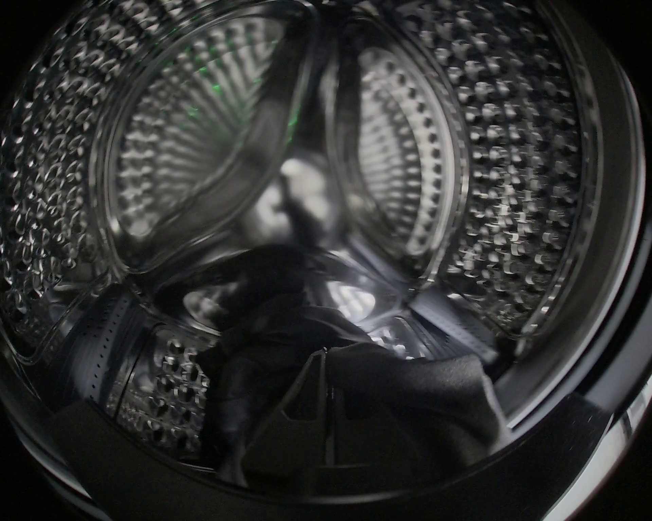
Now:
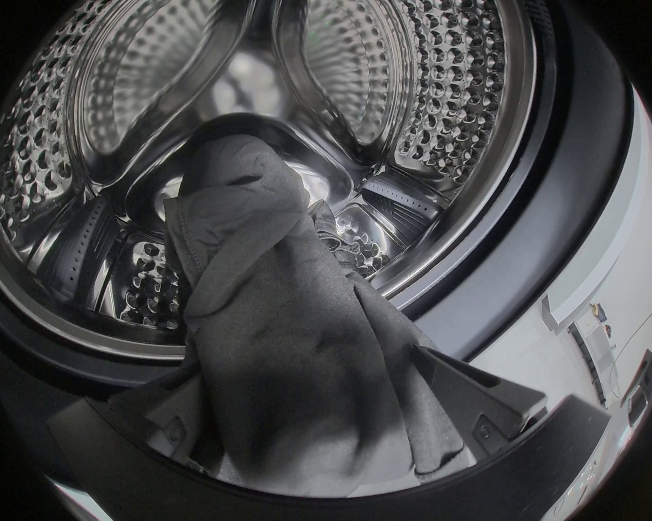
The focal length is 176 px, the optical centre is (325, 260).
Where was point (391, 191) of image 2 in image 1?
[446, 322]
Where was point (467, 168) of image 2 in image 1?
[529, 297]
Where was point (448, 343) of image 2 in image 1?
out of view
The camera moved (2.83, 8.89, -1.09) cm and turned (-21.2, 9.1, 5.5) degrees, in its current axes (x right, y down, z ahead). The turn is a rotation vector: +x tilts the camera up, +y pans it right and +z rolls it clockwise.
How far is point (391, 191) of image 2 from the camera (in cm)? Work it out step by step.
Same point in image 1: (446, 322)
Lens distortion: too large to triangulate
Depth ≈ 24.2 cm
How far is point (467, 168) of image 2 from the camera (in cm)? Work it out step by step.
Same point in image 1: (529, 297)
Lens distortion: too large to triangulate
Depth ≈ 17.9 cm
